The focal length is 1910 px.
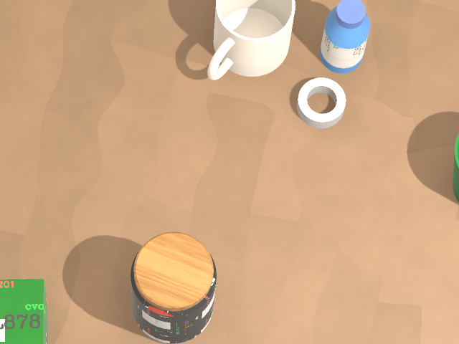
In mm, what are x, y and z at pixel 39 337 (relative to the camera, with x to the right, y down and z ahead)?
(-187, 162, 1878)

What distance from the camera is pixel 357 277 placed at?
6.539 feet

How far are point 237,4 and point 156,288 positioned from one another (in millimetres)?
378

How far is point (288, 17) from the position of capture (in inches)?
80.22

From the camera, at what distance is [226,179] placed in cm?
202.5

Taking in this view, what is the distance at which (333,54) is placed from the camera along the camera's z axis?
2.029 metres

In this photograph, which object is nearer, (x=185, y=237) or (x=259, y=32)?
(x=185, y=237)

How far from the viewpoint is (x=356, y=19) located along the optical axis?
196.9 cm

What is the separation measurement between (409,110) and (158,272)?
0.372m

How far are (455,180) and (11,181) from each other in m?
0.465

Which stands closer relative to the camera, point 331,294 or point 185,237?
point 185,237

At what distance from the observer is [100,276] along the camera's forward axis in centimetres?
198.4

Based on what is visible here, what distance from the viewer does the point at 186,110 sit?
2050 mm

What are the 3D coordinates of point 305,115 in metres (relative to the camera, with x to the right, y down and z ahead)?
(0.081, -0.061, 2.032)

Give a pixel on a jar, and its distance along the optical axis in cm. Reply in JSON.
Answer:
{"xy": [173, 287], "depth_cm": 184.7}

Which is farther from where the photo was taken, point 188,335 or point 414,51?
point 414,51

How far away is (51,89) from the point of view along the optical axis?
2.052m

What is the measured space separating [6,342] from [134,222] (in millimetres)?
210
